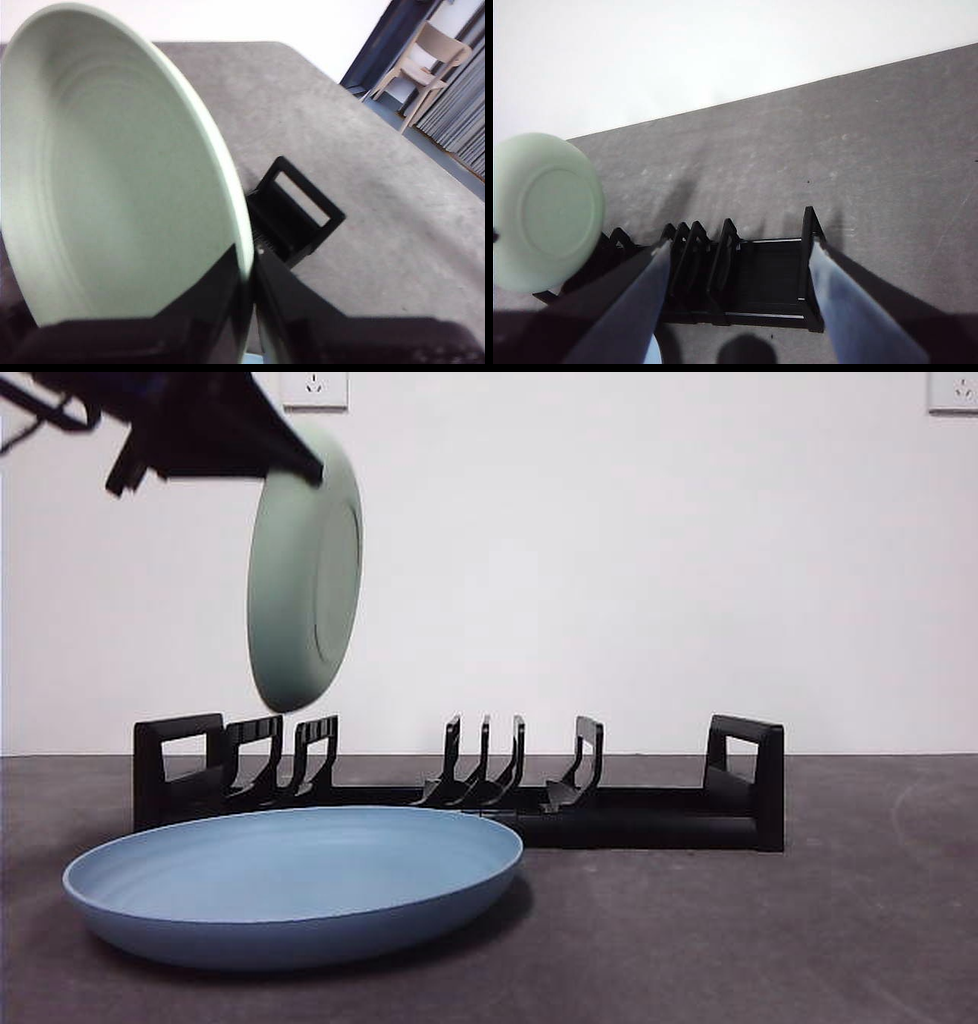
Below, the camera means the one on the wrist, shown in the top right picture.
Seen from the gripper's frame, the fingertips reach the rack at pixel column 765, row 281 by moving 1.3 inches to the right, 8.3 inches down and 10.0 inches forward.
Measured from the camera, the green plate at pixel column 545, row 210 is 14.9 inches away.
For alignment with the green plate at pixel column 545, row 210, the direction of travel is left.
